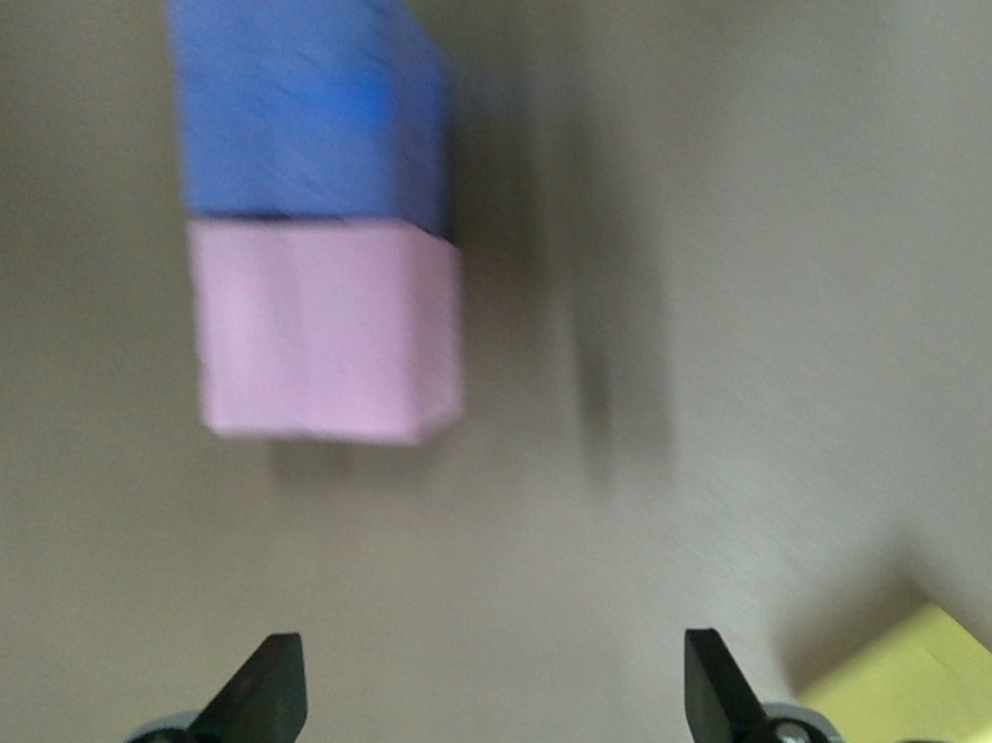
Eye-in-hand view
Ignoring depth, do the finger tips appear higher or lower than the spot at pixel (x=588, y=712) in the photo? Higher.
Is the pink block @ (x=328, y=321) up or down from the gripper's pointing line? Up.
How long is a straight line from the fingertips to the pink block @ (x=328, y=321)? About 3.7 in.
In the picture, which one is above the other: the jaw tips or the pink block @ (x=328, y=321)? The pink block @ (x=328, y=321).
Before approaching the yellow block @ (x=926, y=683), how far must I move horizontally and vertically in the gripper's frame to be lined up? Right by 5.3 in; down by 1.4 in.
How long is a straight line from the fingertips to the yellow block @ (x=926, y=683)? About 5.7 in.
